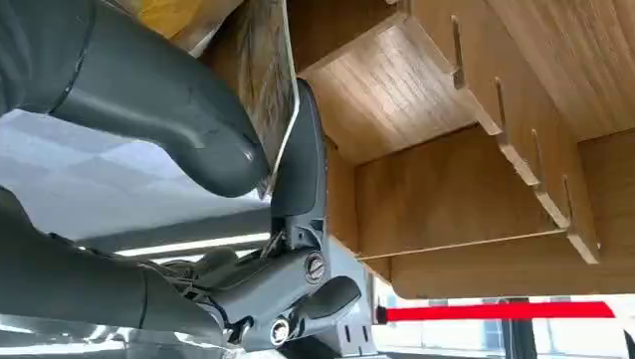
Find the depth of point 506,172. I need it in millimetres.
208 mm
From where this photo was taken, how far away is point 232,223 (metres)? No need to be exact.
3.57 m
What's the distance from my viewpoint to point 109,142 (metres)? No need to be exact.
2.19 m
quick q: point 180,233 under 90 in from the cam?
no
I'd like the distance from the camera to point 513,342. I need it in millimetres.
3064 mm
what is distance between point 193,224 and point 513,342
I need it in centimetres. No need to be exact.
265 cm
